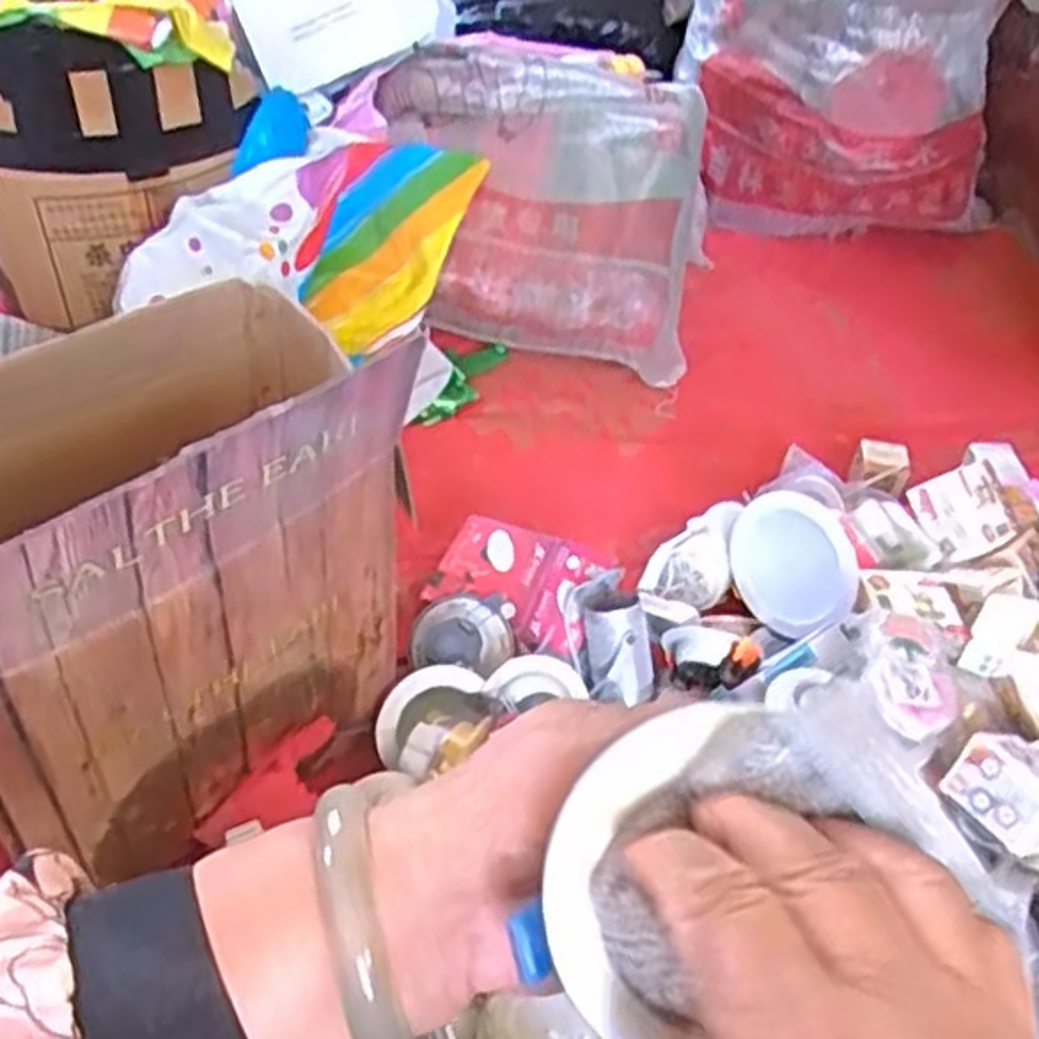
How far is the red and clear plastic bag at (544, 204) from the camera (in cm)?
128.9
